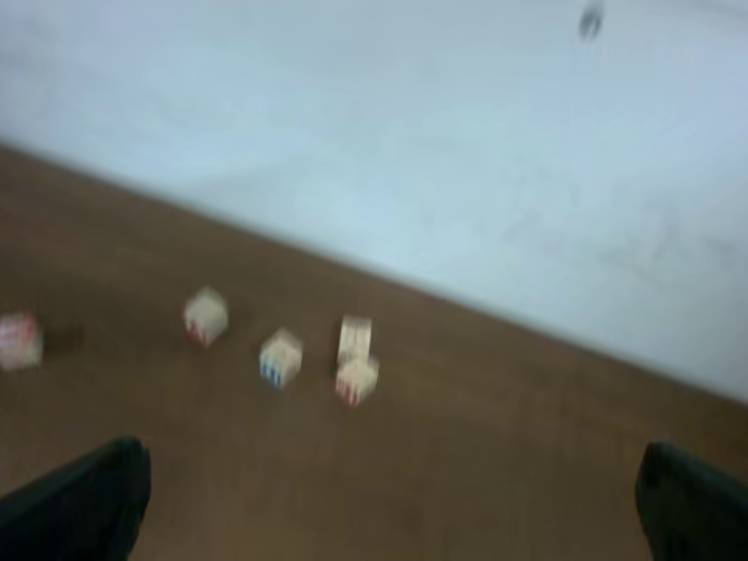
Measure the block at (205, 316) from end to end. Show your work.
True span ≈ 4.8 cm
Edge pixels: (189, 333), (223, 299)
Apparent span = sqrt((223 - 189)^2 + (333 - 299)^2) = 48 px
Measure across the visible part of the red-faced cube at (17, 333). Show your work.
True span ≈ 5.1 cm
Edge pixels: (17, 314), (17, 368)
Apparent span = 368 - 314 = 54 px
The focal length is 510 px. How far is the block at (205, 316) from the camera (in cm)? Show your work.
Distance from the camera = focal length * true span / apparent span = 510 * 4.8 / 48 = 51.0 cm
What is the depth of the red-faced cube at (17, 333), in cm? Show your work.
Distance from the camera = focal length * true span / apparent span = 510 * 5.1 / 54 = 48.2 cm
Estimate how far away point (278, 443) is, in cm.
46.3
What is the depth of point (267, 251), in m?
0.620
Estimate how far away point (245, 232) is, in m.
0.636
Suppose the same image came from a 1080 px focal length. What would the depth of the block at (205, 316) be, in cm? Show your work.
Distance from the camera = focal length * true span / apparent span = 1080 * 4.8 / 48 = 108.0 cm
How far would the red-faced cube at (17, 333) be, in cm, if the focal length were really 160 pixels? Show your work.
Distance from the camera = focal length * true span / apparent span = 160 * 5.1 / 54 = 15.1 cm
